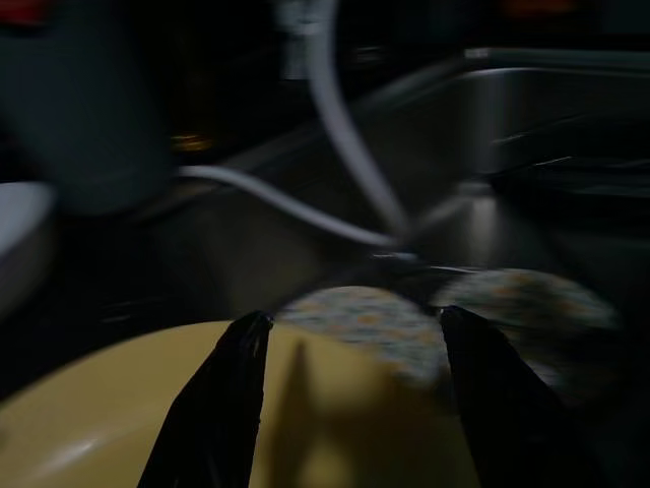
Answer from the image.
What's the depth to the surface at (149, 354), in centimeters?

16.0 cm

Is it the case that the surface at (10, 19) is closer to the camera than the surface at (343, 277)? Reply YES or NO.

YES

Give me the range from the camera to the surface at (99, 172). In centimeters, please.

31.1 cm

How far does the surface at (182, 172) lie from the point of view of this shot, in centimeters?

37.2 cm

